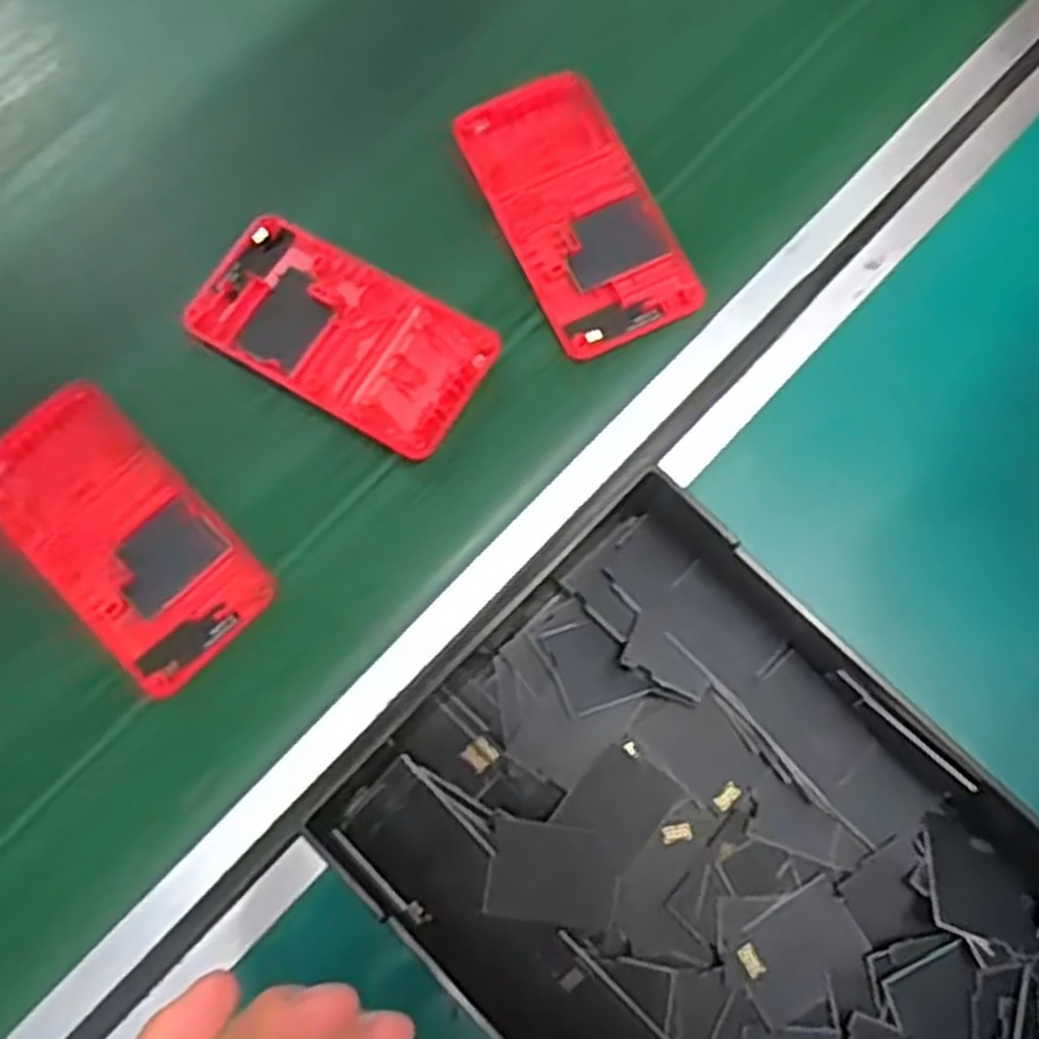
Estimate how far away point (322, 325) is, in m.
0.374
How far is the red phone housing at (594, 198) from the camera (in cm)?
39.0
